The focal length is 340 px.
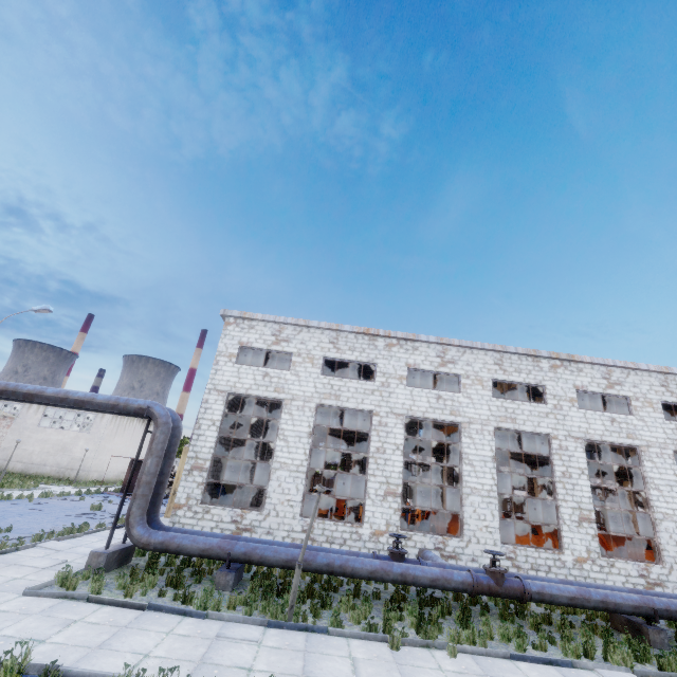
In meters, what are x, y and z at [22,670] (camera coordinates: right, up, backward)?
(-5.05, -5.30, -5.41)

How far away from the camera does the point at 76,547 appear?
12.8 metres

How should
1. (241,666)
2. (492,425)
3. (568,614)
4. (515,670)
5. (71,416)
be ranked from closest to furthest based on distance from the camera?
(241,666) < (515,670) < (568,614) < (492,425) < (71,416)

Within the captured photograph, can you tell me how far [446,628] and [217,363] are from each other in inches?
557

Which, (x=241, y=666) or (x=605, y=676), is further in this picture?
(x=605, y=676)

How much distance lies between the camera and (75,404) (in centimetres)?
1228

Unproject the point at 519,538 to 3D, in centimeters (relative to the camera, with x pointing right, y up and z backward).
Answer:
(950, -1050, -1773)

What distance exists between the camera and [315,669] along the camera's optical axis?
22.2 feet

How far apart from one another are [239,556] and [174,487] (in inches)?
441

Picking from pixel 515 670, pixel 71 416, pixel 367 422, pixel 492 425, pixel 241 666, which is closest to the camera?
pixel 241 666

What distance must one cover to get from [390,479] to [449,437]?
21092 mm

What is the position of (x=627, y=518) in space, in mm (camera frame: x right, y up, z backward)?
(27751, -17300, -32469)

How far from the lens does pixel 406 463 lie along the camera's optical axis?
33469mm

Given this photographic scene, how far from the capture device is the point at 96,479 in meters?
36.0

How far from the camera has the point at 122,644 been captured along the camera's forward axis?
6715 millimetres

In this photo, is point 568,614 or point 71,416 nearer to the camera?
point 568,614

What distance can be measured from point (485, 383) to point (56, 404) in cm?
1931

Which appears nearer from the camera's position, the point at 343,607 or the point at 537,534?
the point at 343,607

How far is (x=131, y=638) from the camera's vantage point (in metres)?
6.99

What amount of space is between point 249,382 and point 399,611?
11.3 meters

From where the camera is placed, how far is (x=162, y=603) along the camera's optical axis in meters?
8.86

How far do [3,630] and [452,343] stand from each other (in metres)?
18.1

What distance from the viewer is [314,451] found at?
33531 millimetres
